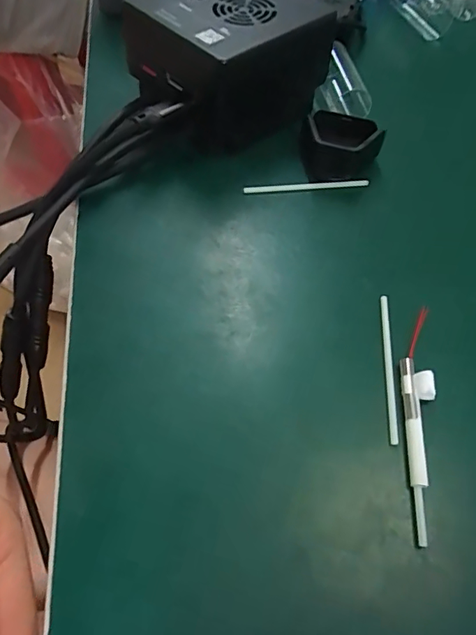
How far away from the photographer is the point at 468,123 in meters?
0.411

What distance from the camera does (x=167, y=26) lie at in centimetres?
21.1

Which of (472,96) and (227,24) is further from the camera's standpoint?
(472,96)

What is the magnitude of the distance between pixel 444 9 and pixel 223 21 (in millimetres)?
195

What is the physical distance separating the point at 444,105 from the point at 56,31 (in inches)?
26.09

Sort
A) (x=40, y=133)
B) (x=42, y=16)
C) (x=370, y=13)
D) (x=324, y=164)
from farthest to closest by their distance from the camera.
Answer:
(x=40, y=133) → (x=42, y=16) → (x=370, y=13) → (x=324, y=164)

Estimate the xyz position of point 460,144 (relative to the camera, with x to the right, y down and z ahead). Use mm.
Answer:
(206, -160, 436)

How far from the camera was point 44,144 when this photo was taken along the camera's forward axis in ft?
2.910

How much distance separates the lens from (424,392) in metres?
0.162

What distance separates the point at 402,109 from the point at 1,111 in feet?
1.898

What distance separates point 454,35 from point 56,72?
73.2 centimetres

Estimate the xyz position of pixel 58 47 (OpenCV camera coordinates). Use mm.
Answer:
(-299, -449, 787)

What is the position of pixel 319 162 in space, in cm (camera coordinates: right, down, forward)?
(4.1, -7.7, 23.6)

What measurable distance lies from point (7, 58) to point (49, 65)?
0.216ft

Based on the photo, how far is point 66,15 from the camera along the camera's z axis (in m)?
0.733

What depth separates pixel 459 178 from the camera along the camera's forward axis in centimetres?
47.1

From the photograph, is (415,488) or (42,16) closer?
(415,488)

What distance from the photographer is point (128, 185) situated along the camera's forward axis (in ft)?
0.730

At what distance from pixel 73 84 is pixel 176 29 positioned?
0.731 meters

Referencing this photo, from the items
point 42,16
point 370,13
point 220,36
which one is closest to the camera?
point 220,36

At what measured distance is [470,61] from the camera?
0.348 meters

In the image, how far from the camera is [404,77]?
14.28 inches

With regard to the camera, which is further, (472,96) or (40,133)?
(40,133)
